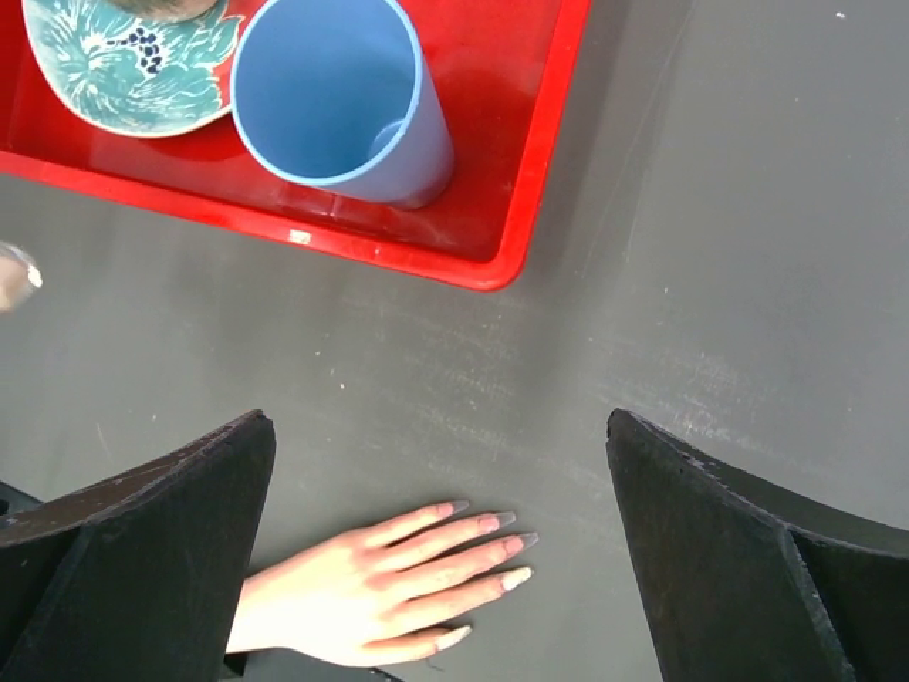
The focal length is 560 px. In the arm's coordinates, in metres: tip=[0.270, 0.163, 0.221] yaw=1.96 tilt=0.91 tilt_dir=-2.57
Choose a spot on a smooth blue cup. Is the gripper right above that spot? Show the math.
Smooth blue cup: pixel (333, 93)
Where the gripper would land: (517, 384)
Error right in the picture ≈ -0.092 m
Error up in the picture ≈ 0.160 m
Picture right, in the arm's axes = (cos(yaw), sin(yaw)) = (cos(1.96), sin(1.96)) = (-0.379, 0.925)
Picture up, in the arm's axes = (-sin(yaw), cos(yaw)) = (-0.925, -0.379)
Move = error right × picture right + error up × picture up = -0.092 × (-0.379, 0.925) + 0.160 × (-0.925, -0.379) = (-0.113, -0.146) m
Target = tip + move = (0.270, 0.163) + (-0.113, -0.146) = (0.157, 0.017) m
Distance to move = √((-0.113)² + (-0.146)²) = 0.185 m
Lined up (within 0.02 m)? 0.185 ≥ 0.02, so no
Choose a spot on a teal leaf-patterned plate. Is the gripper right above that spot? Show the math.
Teal leaf-patterned plate: pixel (134, 77)
Where the gripper would land: (517, 384)
Error right in the picture ≈ -0.266 m
Error up in the picture ≈ 0.212 m
Picture right, in the arm's axes = (cos(yaw), sin(yaw)) = (cos(1.96), sin(1.96)) = (-0.379, 0.925)
Picture up, in the arm's axes = (-sin(yaw), cos(yaw)) = (-0.925, -0.379)
Move = error right × picture right + error up × picture up = -0.266 × (-0.379, 0.925) + 0.212 × (-0.925, -0.379) = (-0.095, -0.326) m
Target = tip + move = (0.270, 0.163) + (-0.095, -0.326) = (0.175, -0.163) m
Distance to move = √((-0.095)² + (-0.326)²) = 0.340 m
Lined up (within 0.02 m)? 0.340 ≥ 0.02, so no
